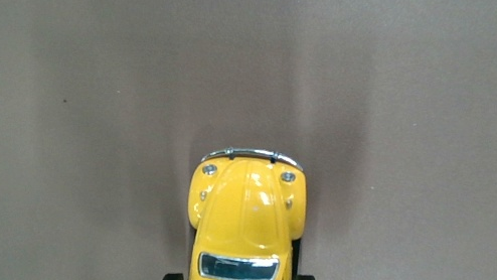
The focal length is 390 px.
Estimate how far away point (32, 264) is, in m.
0.183
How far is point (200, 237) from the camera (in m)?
0.145
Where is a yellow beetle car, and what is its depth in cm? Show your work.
Pixel: (246, 203)
Edge pixels: (190, 270), (292, 274)
Apparent size = √((292 − 190)² + (274 − 270)²) = 102 px
Physical size ≈ 3.8 cm
Distance = focal length × physical size ÷ apparent size = 390 × 3.8 ÷ 102 = 14.5 cm
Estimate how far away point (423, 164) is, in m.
0.168
